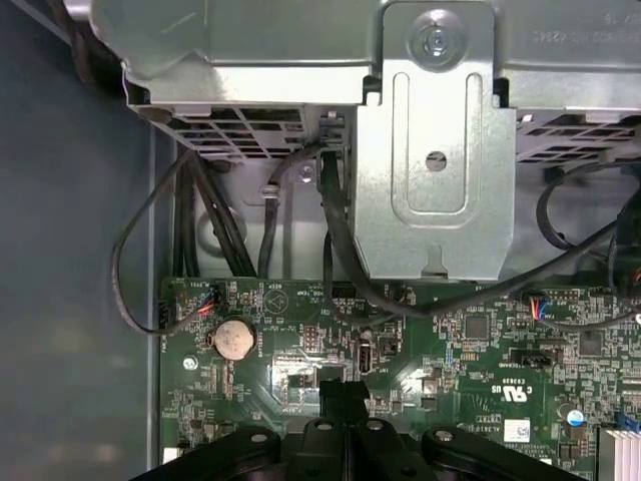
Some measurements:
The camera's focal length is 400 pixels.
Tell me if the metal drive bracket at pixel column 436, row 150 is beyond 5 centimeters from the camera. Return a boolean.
true
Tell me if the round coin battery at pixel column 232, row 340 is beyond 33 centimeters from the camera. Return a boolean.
false
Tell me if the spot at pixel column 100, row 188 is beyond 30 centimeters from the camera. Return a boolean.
false
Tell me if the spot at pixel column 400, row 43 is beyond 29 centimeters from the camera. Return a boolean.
false
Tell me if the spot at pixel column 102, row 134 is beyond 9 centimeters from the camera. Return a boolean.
true
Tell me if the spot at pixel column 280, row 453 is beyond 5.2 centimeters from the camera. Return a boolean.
true
